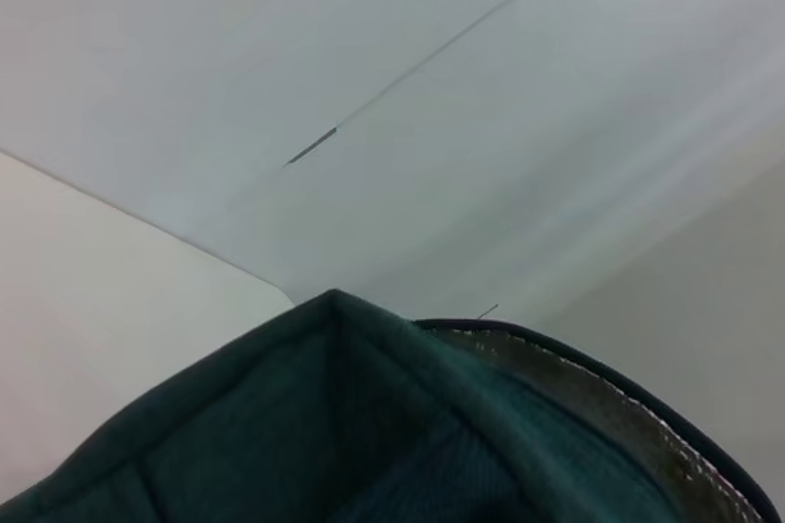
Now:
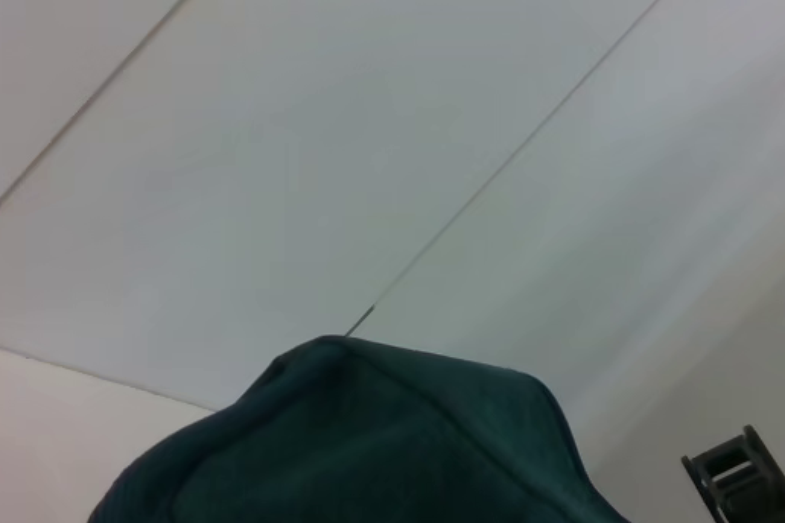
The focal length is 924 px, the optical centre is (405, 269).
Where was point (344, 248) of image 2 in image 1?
[318, 47]
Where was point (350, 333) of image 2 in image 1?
[303, 154]
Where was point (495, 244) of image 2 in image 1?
[487, 83]
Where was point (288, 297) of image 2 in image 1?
[238, 93]
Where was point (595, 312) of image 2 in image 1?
[564, 185]
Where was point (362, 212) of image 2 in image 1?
[349, 4]
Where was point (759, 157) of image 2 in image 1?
[778, 49]
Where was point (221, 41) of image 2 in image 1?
out of view
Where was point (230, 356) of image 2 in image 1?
[155, 151]
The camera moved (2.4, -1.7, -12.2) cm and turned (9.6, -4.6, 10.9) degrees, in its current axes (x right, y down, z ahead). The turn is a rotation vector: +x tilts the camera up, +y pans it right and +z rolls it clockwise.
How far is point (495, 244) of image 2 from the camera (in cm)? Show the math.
Same point in image 1: (487, 83)
Lens distortion: small
With the camera's turn undone = (487, 83) rotated by (-9.6, 4.6, -10.9) degrees = (538, 220)
Disparity in x = 538 − 495 = 43 px
Pixels from centre = 538 − 405 = 133 px
Depth = (focal length × move right − pixels from centre × move ahead) / disparity = (924 × 2.4 − 133 × (-12.2)) / 43 = (2217.6 − (-1622.6)) / 43 = 3840.2 / 43 = 89.3 cm
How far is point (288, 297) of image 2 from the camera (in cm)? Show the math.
Same point in image 1: (238, 93)
Lens distortion: small
With the camera's turn undone = (238, 93) rotated by (-9.6, 4.6, -10.9) degrees = (300, 277)
Disparity in y = 277 − 297 = -20 px
Pixels from centre = 277 − 269 = 8 px
Depth = (focal length × move down − pixels from centre × move ahead) / disparity = (924 × (-1.7) − 8 × (-12.2)) / (-20) = (-1570.8 − (-97.6)) / (-20) = -1473.2 / (-20) = 73.7 cm
